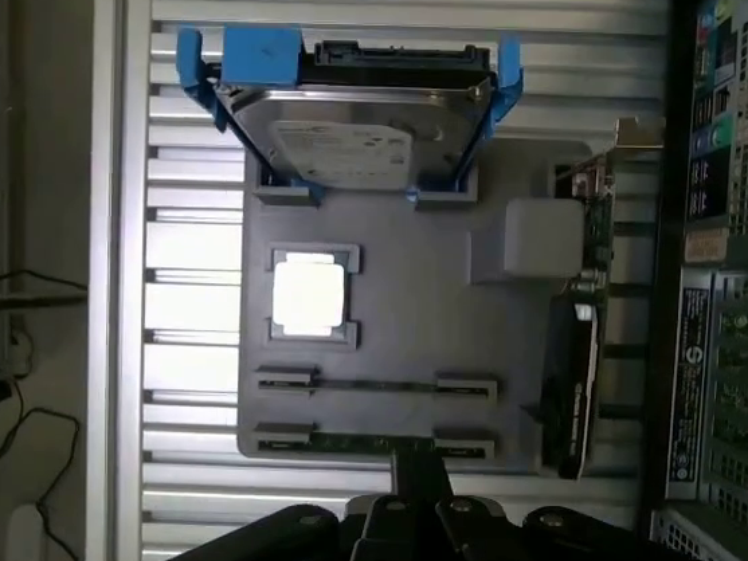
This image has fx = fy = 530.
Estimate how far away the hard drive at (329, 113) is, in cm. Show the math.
Real span ≈ 11.2 cm
Opposite edges: (206, 108), (497, 121)
Span in the image = sqrt((497 - 206)^2 + (121 - 108)^2) = 291 px
Depth = focal length * real span / span in the image = 530 * 11.2 / 291 = 20.4 cm
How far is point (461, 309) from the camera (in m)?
0.33
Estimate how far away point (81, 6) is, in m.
1.15
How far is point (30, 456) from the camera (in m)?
1.22
